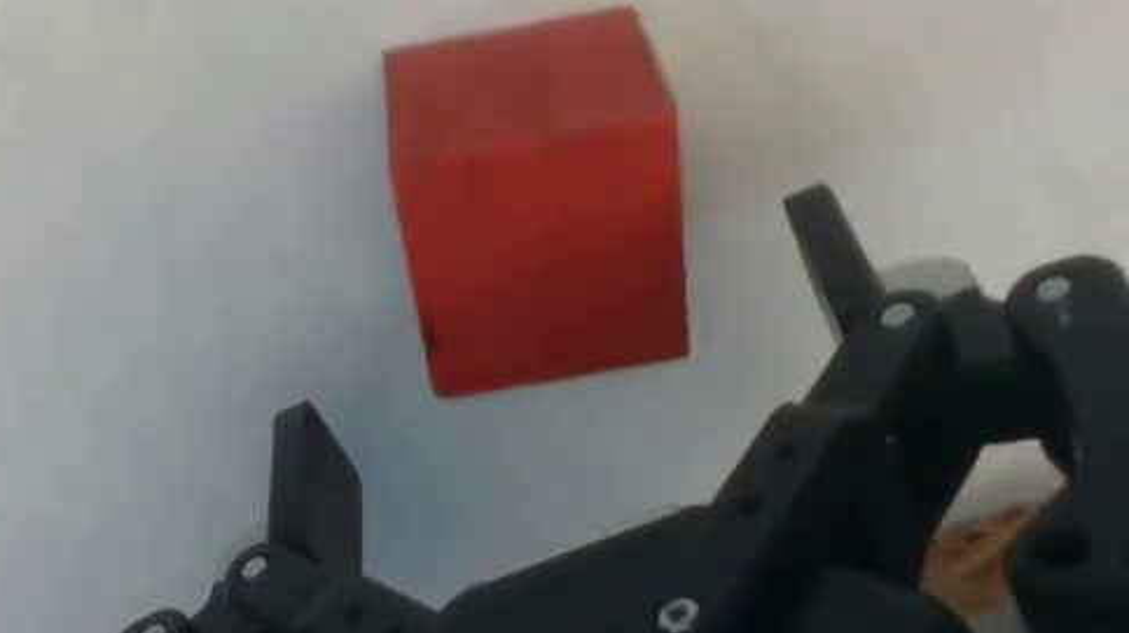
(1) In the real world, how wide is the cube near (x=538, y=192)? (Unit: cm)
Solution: Somewhere near 4.7 cm.
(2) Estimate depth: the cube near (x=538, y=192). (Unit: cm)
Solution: Estimated at 23.9 cm.
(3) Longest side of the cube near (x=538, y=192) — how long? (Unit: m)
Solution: 0.067 m.
